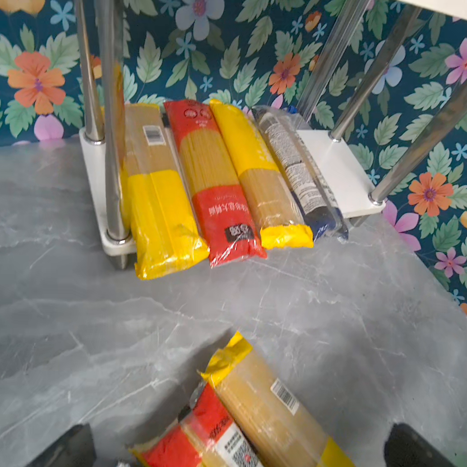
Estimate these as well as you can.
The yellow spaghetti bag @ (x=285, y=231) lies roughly 0.338 m from the fingertips.
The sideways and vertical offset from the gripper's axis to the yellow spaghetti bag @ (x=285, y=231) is 0.054 m to the right and 0.058 m down.
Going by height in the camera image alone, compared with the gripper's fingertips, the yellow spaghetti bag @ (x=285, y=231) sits higher.
